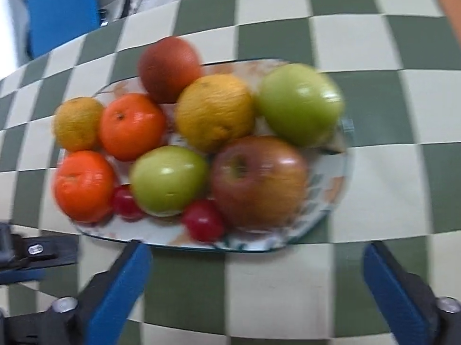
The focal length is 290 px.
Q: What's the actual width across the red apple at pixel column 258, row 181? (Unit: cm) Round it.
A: 6 centimetres
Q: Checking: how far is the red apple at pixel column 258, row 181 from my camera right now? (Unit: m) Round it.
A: 0.17 metres
